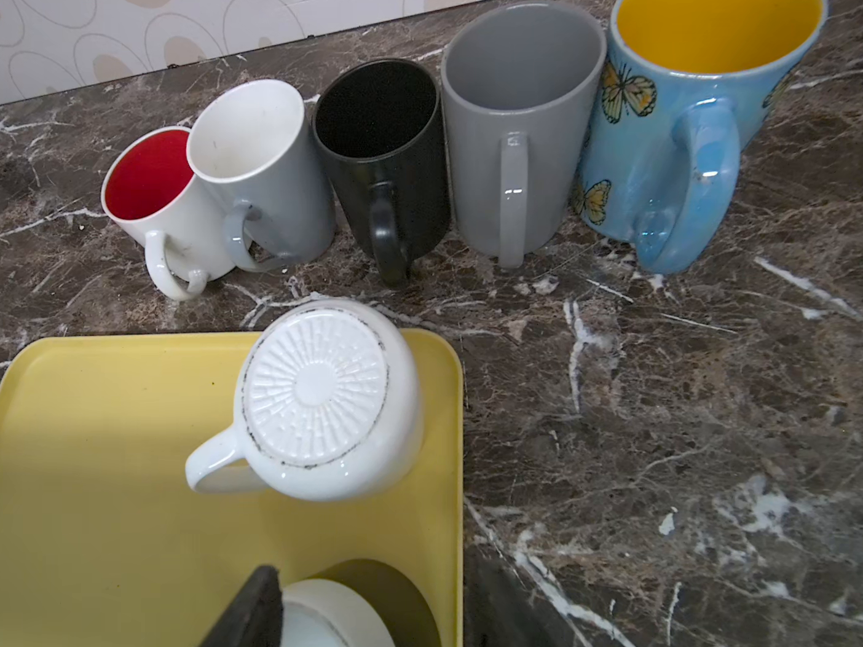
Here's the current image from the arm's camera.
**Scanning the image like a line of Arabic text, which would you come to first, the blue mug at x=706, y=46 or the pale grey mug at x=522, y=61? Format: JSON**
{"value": "the blue mug"}

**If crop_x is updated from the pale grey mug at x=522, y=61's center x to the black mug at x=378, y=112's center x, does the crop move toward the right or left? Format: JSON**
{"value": "left"}

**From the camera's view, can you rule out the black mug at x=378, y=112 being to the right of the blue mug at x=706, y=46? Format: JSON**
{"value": "yes"}

